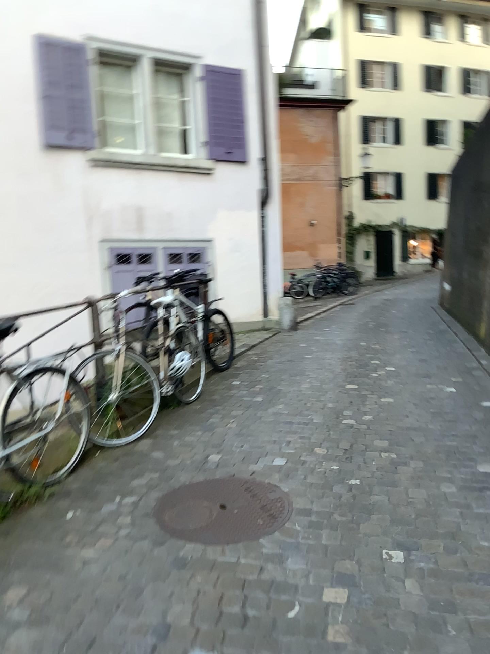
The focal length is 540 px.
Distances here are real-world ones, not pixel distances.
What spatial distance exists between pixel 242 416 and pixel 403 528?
1960 mm

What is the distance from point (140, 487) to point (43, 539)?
0.62 m

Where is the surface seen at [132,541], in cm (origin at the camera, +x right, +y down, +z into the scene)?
(-52, 104, 254)

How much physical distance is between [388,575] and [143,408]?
264 centimetres

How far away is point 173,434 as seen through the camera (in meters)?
3.99

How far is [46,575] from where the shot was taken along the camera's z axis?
7.55ft

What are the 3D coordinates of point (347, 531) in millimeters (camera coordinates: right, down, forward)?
(482, 988, 2541)

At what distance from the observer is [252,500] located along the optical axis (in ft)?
9.49

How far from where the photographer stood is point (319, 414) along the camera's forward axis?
167 inches

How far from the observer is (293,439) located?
12.3 ft

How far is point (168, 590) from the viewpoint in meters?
2.16

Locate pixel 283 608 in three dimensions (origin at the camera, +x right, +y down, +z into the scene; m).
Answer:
(0.15, 1.08, 2.03)

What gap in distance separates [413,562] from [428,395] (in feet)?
7.84

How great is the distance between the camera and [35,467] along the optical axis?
3.07m

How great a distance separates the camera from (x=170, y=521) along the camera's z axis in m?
2.71

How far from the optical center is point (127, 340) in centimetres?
453

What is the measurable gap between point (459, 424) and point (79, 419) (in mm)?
2588

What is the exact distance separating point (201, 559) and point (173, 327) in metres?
2.58
